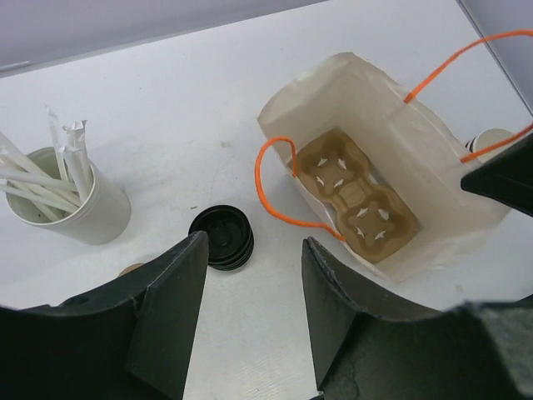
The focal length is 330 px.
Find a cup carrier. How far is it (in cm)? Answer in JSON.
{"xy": [355, 196], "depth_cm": 47.0}
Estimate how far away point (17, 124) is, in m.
0.57
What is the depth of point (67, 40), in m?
0.60
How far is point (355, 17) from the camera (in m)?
0.70
